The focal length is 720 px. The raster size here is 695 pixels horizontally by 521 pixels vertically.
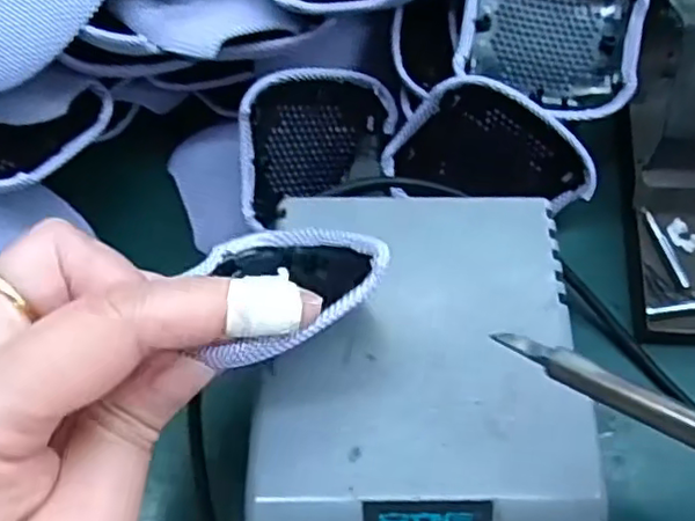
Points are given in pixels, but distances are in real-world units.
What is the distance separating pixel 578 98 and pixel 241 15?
15.2cm

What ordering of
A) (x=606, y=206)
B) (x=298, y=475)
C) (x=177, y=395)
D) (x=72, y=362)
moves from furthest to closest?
(x=606, y=206), (x=298, y=475), (x=177, y=395), (x=72, y=362)

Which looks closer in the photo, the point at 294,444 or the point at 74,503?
the point at 74,503

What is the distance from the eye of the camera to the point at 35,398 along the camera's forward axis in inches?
6.26

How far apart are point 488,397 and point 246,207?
0.140m

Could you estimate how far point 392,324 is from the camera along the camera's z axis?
248mm

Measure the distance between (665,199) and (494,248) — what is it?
0.457 ft

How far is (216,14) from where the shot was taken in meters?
0.301

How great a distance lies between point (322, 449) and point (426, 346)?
4.9 cm

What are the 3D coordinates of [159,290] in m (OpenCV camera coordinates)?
(-0.044, 0.007, 0.172)

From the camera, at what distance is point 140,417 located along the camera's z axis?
0.189m

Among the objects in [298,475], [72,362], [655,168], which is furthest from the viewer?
[655,168]

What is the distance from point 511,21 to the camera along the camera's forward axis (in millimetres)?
330

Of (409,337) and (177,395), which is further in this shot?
(409,337)

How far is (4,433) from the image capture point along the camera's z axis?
0.157 metres

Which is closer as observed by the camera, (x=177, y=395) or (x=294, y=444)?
(x=177, y=395)

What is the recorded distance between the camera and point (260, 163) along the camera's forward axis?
0.322m

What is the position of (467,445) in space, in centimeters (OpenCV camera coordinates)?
(3.9, 5.9, 22.7)

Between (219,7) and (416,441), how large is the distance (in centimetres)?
19.3

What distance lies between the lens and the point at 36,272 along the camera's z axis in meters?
0.185

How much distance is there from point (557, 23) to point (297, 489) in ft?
0.777

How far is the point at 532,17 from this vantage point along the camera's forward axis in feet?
1.084

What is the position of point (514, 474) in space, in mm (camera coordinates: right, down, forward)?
(52, 67, 220)
